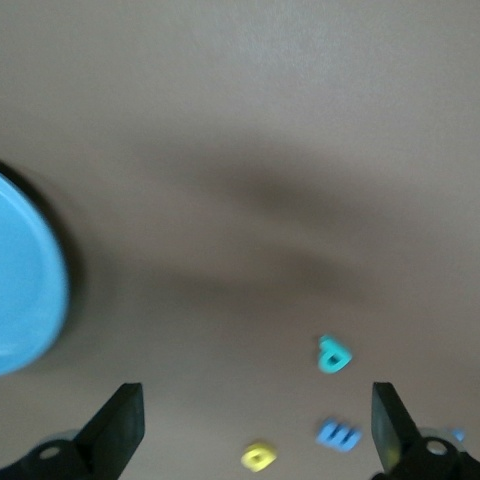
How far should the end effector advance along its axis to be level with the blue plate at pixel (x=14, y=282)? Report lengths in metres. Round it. roughly 0.15 metres
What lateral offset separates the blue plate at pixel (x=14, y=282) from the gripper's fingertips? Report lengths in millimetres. left by 211 millimetres
